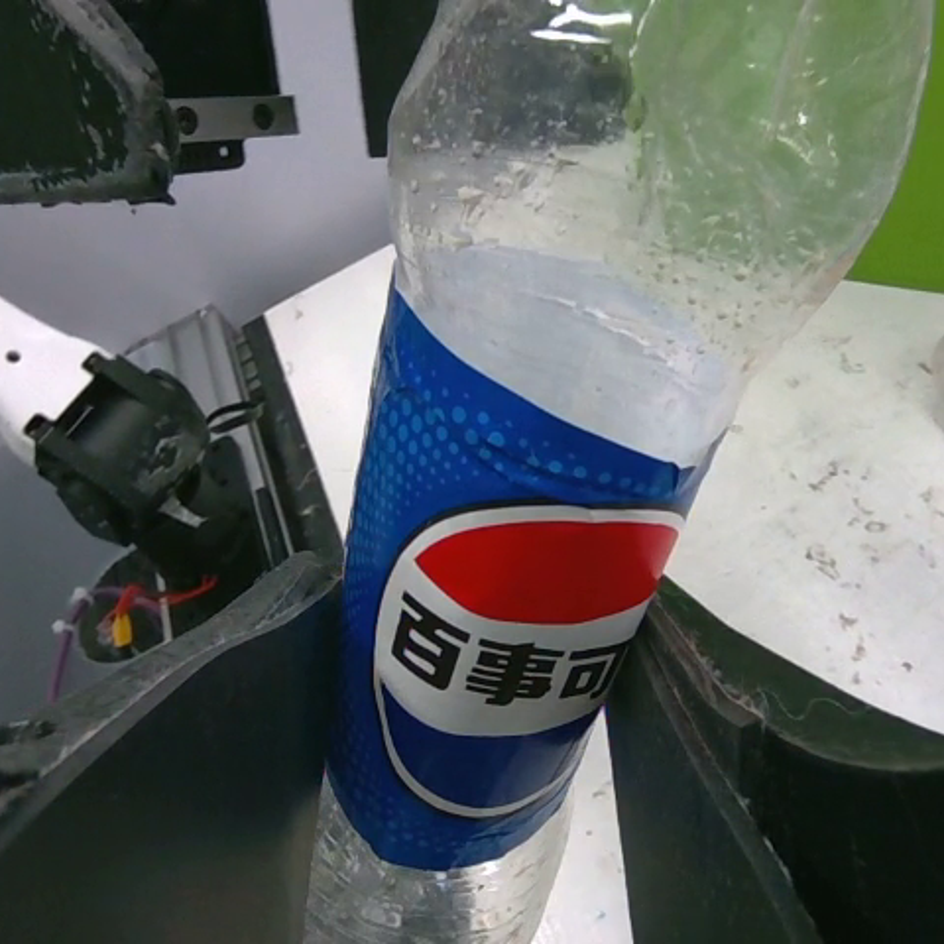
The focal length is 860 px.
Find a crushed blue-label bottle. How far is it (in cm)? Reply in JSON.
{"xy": [518, 520], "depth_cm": 9.9}
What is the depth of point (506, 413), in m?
0.096
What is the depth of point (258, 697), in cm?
9.4
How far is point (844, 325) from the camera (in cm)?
51.9
